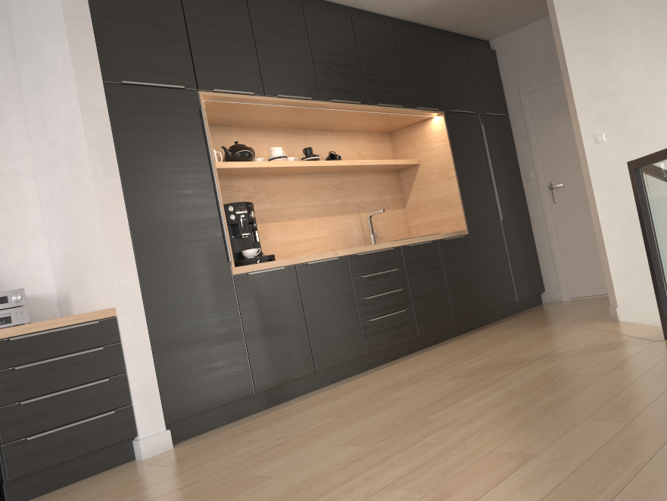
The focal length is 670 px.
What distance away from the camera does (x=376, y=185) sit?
5937 mm

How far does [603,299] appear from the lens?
603cm

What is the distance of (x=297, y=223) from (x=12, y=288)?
2.17 m

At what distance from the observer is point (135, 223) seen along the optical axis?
3461 millimetres

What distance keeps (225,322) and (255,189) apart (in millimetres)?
1405

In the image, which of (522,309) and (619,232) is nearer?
(619,232)

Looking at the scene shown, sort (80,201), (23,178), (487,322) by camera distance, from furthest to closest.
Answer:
(487,322)
(23,178)
(80,201)

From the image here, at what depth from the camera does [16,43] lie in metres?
3.73

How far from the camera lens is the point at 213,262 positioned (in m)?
3.78

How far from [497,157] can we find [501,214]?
577 millimetres

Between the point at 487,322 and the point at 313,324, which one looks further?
the point at 487,322

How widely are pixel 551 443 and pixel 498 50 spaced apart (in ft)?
17.2

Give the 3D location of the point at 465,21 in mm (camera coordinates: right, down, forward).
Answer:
(1199, -2069, 6040)

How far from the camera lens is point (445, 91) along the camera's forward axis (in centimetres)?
590

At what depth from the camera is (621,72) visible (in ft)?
15.4

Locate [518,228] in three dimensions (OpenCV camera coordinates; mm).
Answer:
(1784, -212, 6466)

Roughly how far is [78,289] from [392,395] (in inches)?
69.3

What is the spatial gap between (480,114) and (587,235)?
60.2 inches

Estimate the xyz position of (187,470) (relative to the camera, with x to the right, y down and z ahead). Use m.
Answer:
(-0.63, 0.94, 2.91)

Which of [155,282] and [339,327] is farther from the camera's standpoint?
[339,327]

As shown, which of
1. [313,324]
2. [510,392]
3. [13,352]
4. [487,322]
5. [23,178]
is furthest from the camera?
[487,322]

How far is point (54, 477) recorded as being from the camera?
119 inches

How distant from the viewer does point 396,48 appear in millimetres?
5450
